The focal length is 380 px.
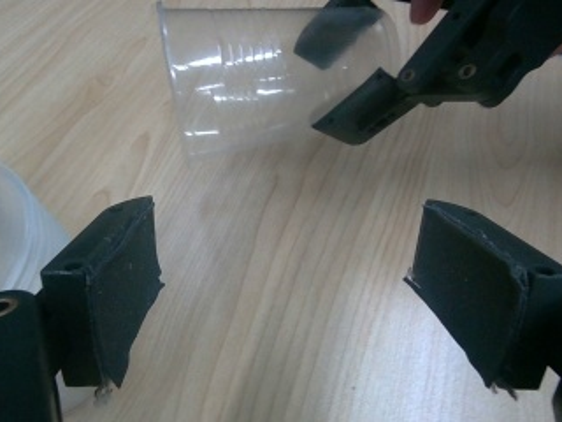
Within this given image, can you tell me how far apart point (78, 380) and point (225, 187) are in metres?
0.168

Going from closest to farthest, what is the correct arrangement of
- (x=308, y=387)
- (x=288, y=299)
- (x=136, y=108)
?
(x=308, y=387) < (x=288, y=299) < (x=136, y=108)

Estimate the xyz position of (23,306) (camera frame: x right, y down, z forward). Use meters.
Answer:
(-0.043, 0.016, 0.061)

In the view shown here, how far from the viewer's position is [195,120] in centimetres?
14.8

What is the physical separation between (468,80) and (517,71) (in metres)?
0.017

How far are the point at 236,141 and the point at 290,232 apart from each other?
72 millimetres

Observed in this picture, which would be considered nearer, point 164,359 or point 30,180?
point 164,359

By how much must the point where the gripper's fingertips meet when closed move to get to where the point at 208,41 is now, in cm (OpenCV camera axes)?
(-2.9, -7.3, 3.0)

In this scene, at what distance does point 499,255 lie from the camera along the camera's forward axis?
2.99 inches

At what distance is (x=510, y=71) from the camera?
0.130 meters

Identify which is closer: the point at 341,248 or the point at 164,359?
the point at 164,359

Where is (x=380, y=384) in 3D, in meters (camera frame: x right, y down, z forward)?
(0.044, 0.077, 0.174)

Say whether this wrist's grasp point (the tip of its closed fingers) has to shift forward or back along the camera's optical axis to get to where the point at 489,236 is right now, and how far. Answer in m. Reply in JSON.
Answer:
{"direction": "back", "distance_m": 0.031}

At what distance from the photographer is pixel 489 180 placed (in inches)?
9.44

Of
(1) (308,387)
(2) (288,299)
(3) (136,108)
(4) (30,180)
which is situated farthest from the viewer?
(3) (136,108)

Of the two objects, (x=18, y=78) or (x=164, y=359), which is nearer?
(x=164, y=359)

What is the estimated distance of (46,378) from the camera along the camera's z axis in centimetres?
4.8

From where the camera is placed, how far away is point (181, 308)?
18.7cm

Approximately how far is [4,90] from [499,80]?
31.7 centimetres

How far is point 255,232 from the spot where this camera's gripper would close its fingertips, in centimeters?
10.0

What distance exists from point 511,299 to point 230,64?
122mm

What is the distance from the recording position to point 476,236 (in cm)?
8.3

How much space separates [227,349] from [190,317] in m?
0.024

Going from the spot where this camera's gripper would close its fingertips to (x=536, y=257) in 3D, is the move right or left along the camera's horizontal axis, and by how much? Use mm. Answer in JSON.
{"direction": "right", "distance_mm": 47}

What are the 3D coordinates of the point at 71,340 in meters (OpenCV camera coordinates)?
(-0.038, 0.023, 0.066)

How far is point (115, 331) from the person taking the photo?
73 millimetres

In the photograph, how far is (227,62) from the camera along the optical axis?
147 millimetres
